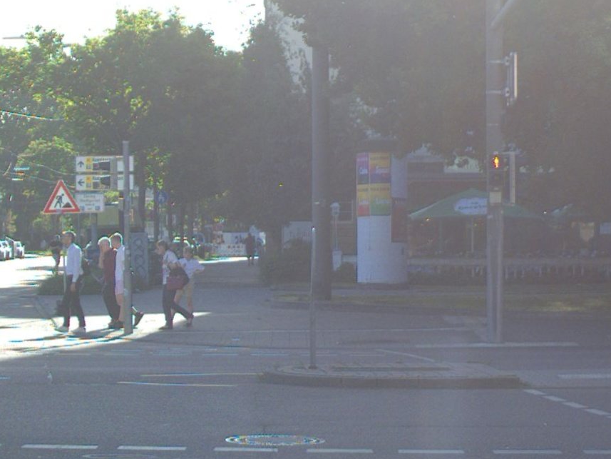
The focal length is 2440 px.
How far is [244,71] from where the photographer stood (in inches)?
3112

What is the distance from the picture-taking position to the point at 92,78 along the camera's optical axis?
75.9m

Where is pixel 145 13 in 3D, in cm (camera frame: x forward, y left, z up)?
(7844, 514, 687)

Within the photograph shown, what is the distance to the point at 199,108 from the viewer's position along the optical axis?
75.9 m

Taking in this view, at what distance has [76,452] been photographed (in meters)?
17.9

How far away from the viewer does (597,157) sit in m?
51.2

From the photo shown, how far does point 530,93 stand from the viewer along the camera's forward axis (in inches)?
1596

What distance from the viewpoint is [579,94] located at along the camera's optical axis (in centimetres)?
4498

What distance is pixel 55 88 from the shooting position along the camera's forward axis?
78824 mm

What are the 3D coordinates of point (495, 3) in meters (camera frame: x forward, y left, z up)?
(45.80, -3.55, 4.19)

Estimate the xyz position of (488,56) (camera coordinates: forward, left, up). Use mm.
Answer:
(48869, -3657, 3428)

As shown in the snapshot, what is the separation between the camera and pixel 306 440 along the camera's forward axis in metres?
19.1
